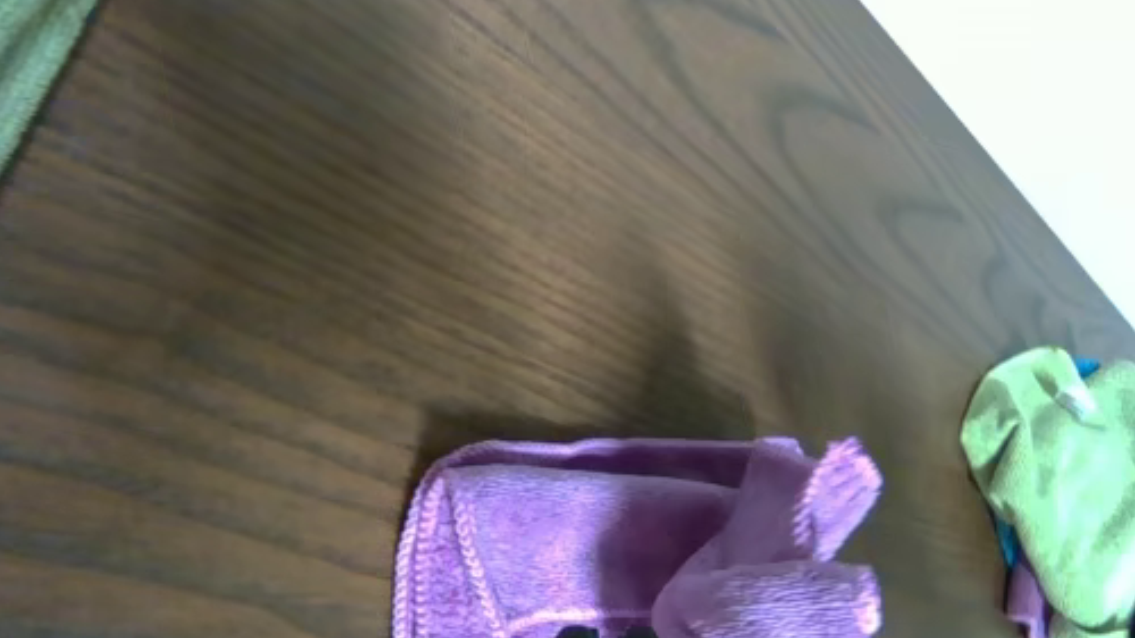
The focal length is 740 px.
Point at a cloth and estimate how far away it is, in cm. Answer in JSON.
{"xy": [673, 534], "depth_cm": 22.5}
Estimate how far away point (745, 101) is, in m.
0.316
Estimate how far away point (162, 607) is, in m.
0.162
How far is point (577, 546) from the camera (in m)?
0.215
